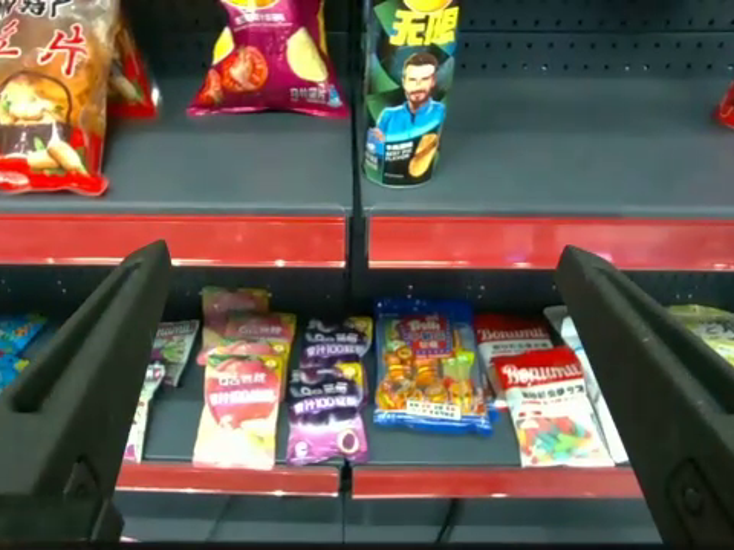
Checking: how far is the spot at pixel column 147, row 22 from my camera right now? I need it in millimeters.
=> Relative to the camera, the spot at pixel column 147, row 22 sits at a depth of 579 millimetres.
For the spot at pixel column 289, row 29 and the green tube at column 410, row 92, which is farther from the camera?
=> For the spot at pixel column 289, row 29 versus the green tube at column 410, row 92, the deeper object is the spot at pixel column 289, row 29.
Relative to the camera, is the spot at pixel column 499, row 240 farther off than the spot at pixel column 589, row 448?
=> no
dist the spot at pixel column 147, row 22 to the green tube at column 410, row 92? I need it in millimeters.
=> The distance separating the spot at pixel column 147, row 22 and the green tube at column 410, row 92 is roughly 392 millimetres.
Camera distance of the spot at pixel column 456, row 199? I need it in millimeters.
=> From where the picture was taken, the spot at pixel column 456, row 199 is about 410 millimetres away.
